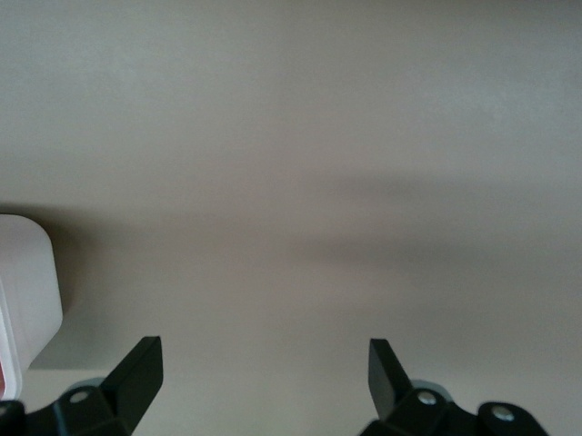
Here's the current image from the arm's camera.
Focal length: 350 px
(1) Range to the lid seen at (27, 292)? Use mm. Format: JSON
Solution: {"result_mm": 414}
(2) From the camera, how far is the point at (309, 210)? Use mm. Format: JSON
Solution: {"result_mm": 496}
(3) I'm trying to figure out how much farther back the point at (307, 367) is than the point at (526, 175). Any idea? Use mm. Format: JSON
Solution: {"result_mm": 81}
